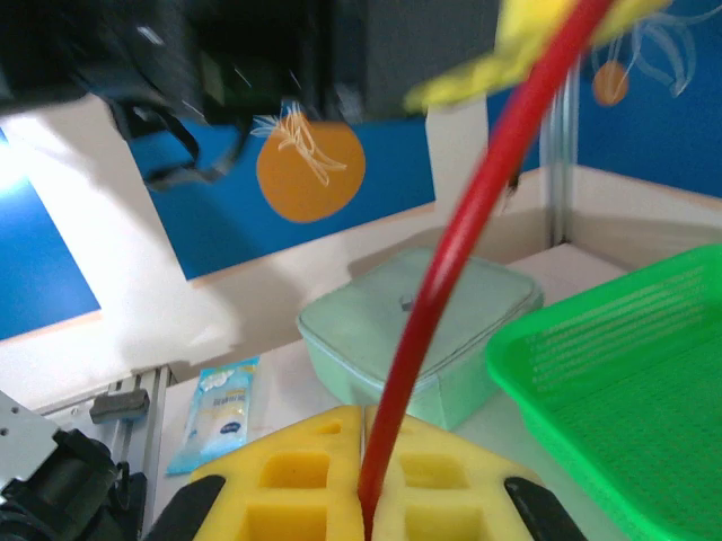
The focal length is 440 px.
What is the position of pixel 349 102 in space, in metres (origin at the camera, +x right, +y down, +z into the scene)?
(-0.002, -0.043, 0.112)

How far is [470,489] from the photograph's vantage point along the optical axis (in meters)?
0.062

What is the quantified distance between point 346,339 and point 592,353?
27.4 cm

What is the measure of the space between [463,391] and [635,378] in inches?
7.75

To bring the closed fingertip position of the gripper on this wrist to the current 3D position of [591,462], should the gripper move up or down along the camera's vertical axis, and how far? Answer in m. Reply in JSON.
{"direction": "down", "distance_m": 0.102}

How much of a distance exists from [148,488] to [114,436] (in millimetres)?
124

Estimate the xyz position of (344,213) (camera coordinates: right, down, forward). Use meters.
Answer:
(-0.022, -0.089, 0.695)

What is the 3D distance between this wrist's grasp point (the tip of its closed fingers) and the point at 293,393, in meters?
0.511

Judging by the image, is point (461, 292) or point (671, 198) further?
point (671, 198)

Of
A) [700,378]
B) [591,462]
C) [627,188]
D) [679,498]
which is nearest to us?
[591,462]

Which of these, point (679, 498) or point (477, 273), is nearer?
point (679, 498)

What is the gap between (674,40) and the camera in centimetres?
53.7

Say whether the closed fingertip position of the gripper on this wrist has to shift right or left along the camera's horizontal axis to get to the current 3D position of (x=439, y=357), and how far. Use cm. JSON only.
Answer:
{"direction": "right", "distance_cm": 8.1}

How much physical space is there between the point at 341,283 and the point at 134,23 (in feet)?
2.009

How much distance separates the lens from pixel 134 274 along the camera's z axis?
62.8 centimetres

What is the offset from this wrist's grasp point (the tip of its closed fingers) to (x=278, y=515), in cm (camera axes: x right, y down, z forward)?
(-1.2, 0.0, -3.4)

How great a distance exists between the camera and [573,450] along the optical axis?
1.059 ft

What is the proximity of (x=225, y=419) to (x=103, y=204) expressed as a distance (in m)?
0.324

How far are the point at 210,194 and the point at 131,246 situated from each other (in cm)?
13.1

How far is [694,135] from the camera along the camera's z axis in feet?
1.803

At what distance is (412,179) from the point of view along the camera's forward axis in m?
0.709

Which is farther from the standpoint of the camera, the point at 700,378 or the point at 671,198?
the point at 671,198

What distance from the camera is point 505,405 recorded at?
1.614 feet

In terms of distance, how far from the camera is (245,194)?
63.4 centimetres

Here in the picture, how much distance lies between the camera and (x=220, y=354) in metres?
0.723

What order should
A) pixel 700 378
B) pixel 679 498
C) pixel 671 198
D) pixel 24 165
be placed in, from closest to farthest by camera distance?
pixel 679 498 → pixel 700 378 → pixel 24 165 → pixel 671 198

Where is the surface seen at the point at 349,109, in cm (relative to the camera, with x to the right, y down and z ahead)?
(-0.2, -4.1, 11.2)
